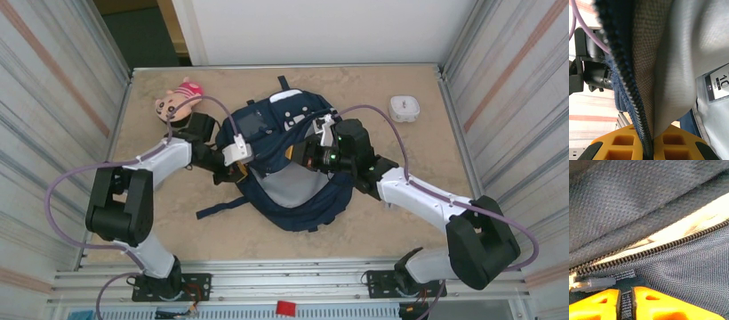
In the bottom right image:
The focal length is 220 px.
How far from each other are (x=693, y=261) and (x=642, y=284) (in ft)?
0.10

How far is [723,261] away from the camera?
0.438 feet

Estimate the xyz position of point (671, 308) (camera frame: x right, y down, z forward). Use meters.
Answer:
(0.007, 0.023, 0.075)

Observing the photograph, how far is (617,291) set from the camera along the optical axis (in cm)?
8.7

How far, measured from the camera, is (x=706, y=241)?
12.1cm

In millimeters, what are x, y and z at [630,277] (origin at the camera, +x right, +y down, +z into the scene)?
(-10, 20, 114)

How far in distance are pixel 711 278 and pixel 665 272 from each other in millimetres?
31

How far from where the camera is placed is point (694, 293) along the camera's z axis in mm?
131

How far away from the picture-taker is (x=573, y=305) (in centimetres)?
7.4

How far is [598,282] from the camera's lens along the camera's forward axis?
10.5cm

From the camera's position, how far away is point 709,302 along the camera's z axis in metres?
0.14

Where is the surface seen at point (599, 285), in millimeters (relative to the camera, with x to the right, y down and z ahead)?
(-24, 22, 105)

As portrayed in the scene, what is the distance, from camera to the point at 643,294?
3.34 inches

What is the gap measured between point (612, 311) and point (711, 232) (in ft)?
0.24

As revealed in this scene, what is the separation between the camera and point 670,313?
0.08m

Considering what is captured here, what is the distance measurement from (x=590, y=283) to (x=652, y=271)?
3.4cm

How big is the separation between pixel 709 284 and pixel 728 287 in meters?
0.01
